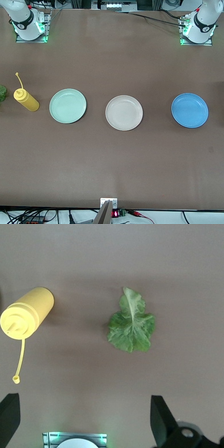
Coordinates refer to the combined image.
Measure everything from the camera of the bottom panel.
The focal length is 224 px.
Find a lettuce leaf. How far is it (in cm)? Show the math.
Pixel: (131, 324)
Edge pixels: (123, 351), (141, 297)
Size in pixels = √((141 - 123)² + (351 - 297)²) = 57 px
True size ≈ 14.7 cm
Depth = focal length × true size / size in pixels = 224 × 14.7 / 57 = 57.8 cm
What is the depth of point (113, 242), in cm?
49.6
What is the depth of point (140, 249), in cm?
49.9
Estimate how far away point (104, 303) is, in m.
0.55
